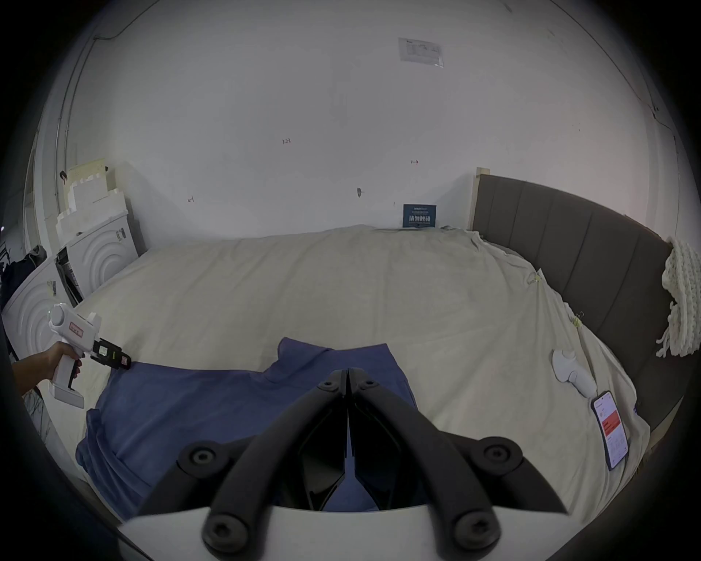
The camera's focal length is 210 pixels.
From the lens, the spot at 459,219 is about 39.2 inches away.
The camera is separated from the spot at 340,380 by 3.7 inches.
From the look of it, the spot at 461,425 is 8.3 inches from the camera.
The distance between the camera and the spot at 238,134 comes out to 30.3 inches.
